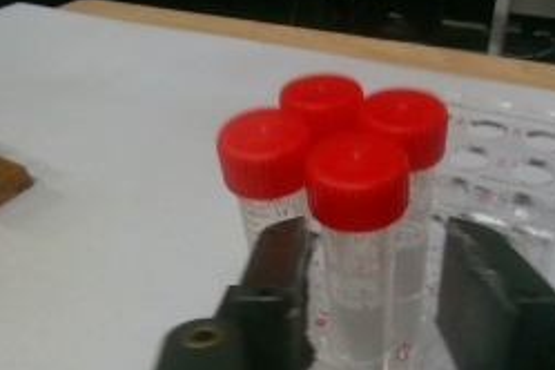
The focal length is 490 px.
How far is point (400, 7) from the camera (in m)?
1.995
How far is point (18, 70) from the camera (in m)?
0.470
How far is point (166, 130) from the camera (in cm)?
36.3
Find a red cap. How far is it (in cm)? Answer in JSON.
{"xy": [264, 139], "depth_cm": 10.1}
